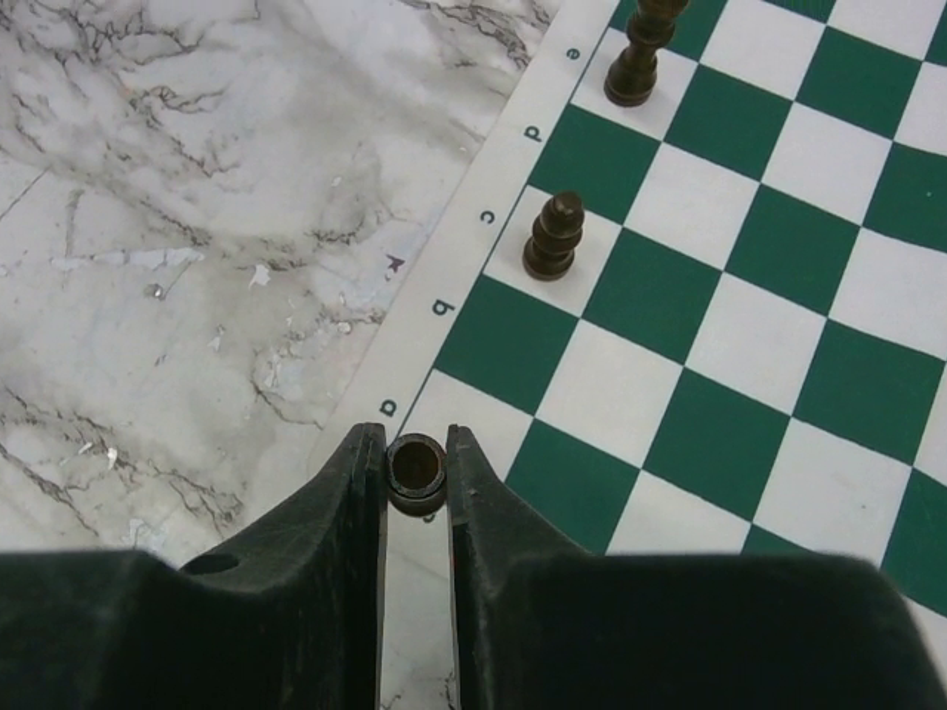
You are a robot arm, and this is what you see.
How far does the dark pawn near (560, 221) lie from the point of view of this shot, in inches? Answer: 7.3 in.
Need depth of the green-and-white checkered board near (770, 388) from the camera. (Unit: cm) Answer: 20.8 cm.
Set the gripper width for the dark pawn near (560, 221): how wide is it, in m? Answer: 0.014 m.
